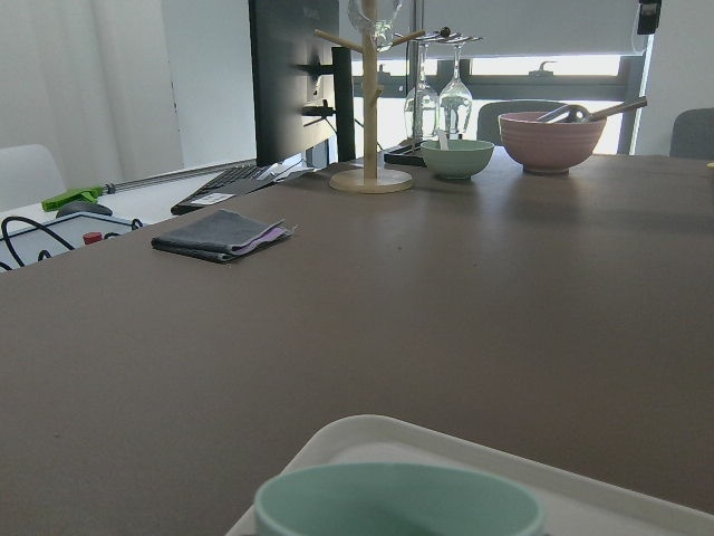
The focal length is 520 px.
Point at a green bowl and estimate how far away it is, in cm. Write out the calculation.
Position in the image: (350, 499)
Edge pixels: (256, 499), (536, 499)
Size in pixels = 536 − 256 = 280 px
Actual size ≈ 13.2 cm
Depth = focal length × actual size / size in pixels = 520 × 13.2 / 280 = 24.5 cm
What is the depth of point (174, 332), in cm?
43.0
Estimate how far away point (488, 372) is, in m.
0.366
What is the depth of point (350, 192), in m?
0.870
